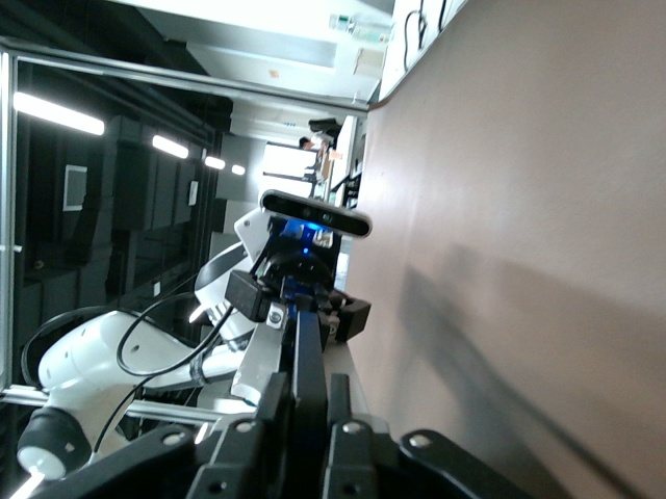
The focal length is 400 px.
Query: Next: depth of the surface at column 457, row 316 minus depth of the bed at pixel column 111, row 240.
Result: No bed in view, so I can't say.
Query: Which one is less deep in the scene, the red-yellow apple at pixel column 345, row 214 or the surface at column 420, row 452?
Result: This photo doesn't show any red-yellow apple.
Query: Where in the image do you see any bar, and how far from the camera (in mm)?
Result: column 306, row 343, 198mm
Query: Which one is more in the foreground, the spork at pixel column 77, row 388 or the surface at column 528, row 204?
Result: I don't see any spork in this image.
